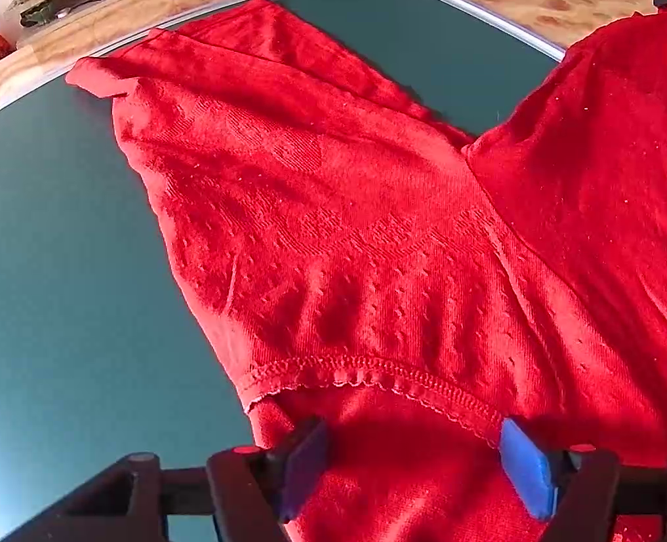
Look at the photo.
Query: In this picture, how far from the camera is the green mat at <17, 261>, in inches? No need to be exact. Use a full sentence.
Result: The distance between the lens and the green mat at <17, 261> is 10 in.
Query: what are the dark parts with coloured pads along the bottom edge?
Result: gripper fingers
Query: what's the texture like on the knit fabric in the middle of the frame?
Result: fine ribbing with small raised bumps
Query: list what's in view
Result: red garment, dark green surface, black gripper with blue pads
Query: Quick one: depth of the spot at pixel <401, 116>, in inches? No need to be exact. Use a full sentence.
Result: From where the picture was taken, the spot at pixel <401, 116> is about 11 in away.
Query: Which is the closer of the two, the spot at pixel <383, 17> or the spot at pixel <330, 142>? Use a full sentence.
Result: In the depth comparison of the spot at pixel <383, 17> and the spot at pixel <330, 142>, the closer one is the spot at pixel <330, 142>.
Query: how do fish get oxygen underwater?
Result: Most fish use their gills to take in oxygen dissolved in the water.
